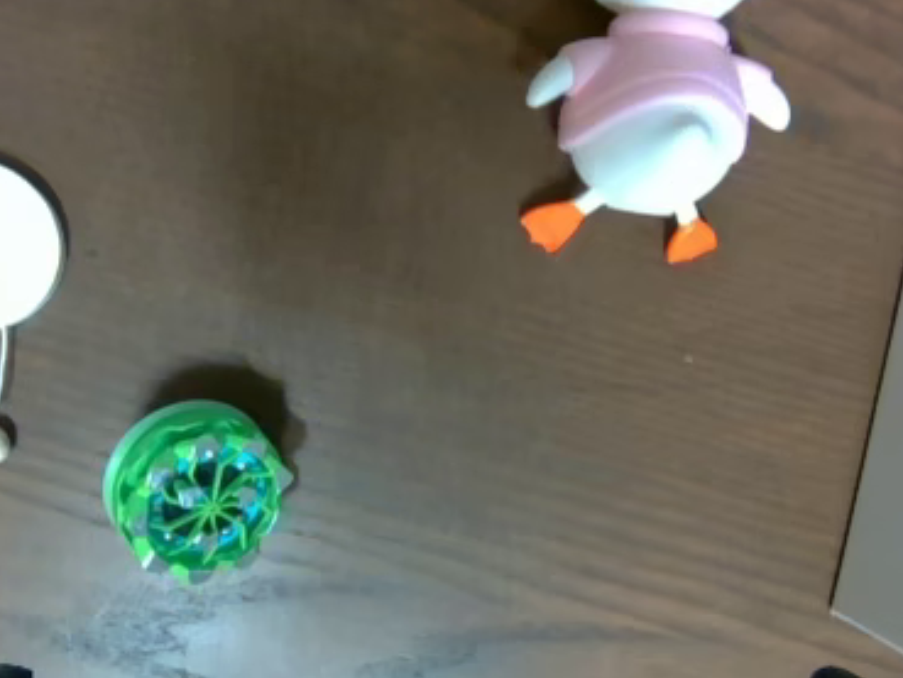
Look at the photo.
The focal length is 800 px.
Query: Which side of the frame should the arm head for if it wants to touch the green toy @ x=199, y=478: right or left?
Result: Left
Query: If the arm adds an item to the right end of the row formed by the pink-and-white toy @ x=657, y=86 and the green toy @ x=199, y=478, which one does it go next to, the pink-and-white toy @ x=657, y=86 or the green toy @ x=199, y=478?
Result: The pink-and-white toy
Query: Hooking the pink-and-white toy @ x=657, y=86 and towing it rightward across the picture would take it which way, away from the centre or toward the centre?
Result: Away from the centre
